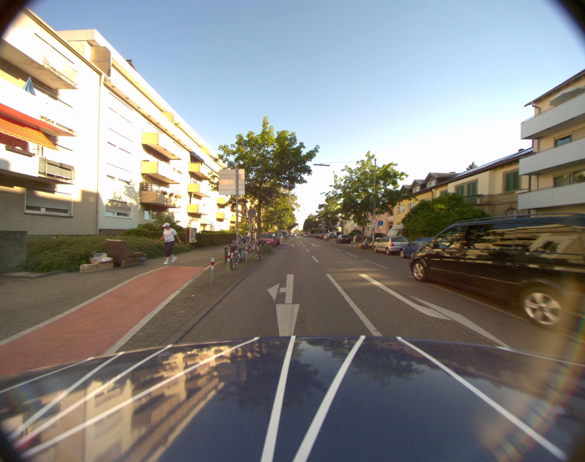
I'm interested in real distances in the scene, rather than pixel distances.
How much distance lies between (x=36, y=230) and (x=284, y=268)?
45.8 ft

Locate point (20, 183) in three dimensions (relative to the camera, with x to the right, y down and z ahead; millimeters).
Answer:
(-14090, -2579, 10597)

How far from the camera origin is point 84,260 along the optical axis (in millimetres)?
6716

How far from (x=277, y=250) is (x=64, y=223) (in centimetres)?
1414

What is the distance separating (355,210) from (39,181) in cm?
2270

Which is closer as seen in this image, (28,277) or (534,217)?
(28,277)

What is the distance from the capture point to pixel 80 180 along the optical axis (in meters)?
13.5

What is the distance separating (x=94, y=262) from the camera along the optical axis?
6866 mm

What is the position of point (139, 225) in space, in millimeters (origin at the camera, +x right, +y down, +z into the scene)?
(-14060, -717, 18697)

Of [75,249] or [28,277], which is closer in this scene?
[28,277]

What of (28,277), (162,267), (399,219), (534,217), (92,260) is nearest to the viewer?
(28,277)

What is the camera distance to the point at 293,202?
5491cm

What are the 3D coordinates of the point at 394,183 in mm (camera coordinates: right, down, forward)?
(9908, -4850, 20137)

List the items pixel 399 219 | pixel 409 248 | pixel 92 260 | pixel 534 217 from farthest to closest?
1. pixel 399 219
2. pixel 534 217
3. pixel 409 248
4. pixel 92 260

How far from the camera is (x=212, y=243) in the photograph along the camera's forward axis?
1683 centimetres

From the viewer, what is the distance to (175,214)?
80.7 ft

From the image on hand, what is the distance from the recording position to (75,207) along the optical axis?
13.3 metres

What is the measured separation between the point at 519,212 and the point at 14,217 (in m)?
33.6

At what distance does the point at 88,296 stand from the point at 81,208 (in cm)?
1322

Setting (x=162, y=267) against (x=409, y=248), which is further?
(x=409, y=248)

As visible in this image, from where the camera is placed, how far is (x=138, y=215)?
1864 centimetres

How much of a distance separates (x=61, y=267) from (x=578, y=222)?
26943mm

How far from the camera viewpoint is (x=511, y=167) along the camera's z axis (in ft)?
58.9
